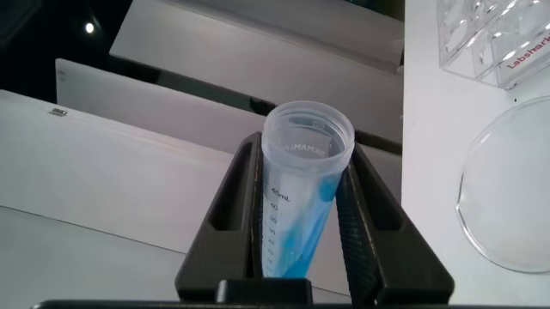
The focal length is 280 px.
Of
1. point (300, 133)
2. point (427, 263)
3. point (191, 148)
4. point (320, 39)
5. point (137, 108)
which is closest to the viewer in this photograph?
point (427, 263)

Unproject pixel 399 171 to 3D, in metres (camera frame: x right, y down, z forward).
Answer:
(0.549, 0.075, 1.178)

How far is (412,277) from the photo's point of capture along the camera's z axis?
0.212 feet

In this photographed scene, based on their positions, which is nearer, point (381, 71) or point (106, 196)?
point (106, 196)

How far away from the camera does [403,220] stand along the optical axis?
8.1 centimetres

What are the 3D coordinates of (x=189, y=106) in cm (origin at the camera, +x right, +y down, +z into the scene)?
(-33.4, -19.4, 115.1)

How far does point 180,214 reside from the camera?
1.012 meters

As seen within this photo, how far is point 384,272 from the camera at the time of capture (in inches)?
2.60

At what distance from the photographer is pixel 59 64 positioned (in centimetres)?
112.4

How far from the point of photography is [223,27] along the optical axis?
1.605 meters

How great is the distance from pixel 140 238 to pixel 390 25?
7.238ft

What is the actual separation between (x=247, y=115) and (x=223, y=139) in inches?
5.81

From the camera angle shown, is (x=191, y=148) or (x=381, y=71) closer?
(x=191, y=148)

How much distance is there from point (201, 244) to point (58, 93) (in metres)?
1.430

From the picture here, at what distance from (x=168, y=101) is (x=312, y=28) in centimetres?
133.0

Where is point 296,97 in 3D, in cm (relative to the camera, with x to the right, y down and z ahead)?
(15.0, -32.4, 160.3)

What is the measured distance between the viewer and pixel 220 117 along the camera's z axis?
1.158 m

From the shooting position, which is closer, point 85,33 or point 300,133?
point 300,133

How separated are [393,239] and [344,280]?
43.37 inches

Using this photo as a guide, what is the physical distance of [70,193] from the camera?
102.7 centimetres

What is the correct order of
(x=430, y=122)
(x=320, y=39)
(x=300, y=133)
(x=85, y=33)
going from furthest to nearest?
(x=85, y=33)
(x=320, y=39)
(x=430, y=122)
(x=300, y=133)

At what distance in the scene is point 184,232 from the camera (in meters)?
1.042

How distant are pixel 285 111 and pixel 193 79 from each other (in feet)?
5.195
